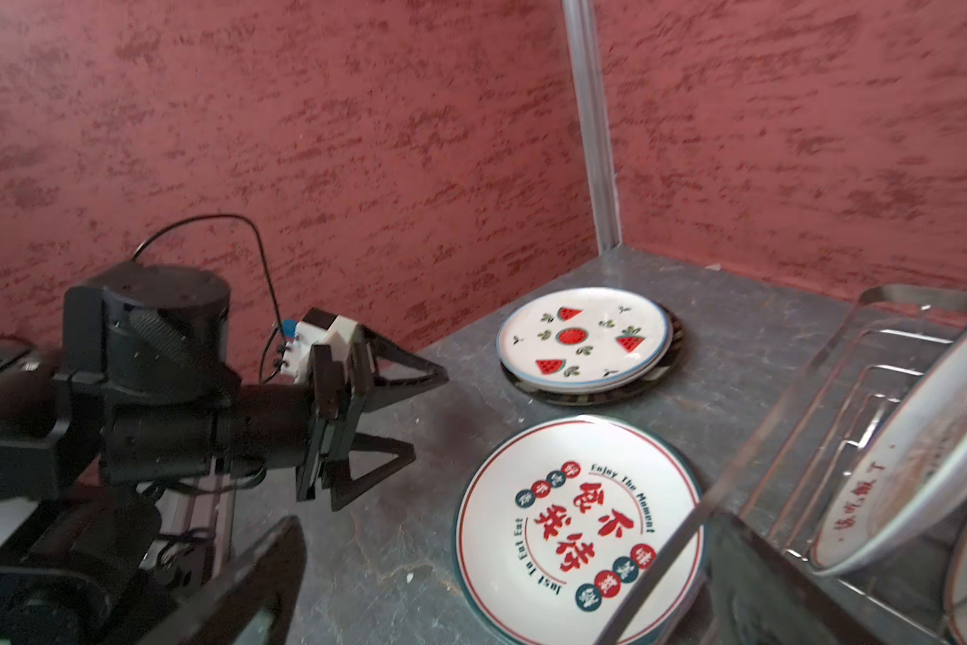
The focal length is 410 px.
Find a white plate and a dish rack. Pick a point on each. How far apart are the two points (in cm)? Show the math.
White plate: pixel (577, 498), depth ≈ 35.7 cm
Dish rack: pixel (776, 486), depth ≈ 32.6 cm
Difference in the image plane ≈ 15.4 cm
Depth difference = 35.7 - 32.6 = 3.1 cm
Total distance = √(difference in the image plane² + depth difference²) = √(15.4² + 3.1²) = 15.7 cm
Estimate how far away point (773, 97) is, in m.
0.50
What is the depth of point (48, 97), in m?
0.43
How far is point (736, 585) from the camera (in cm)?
8.0
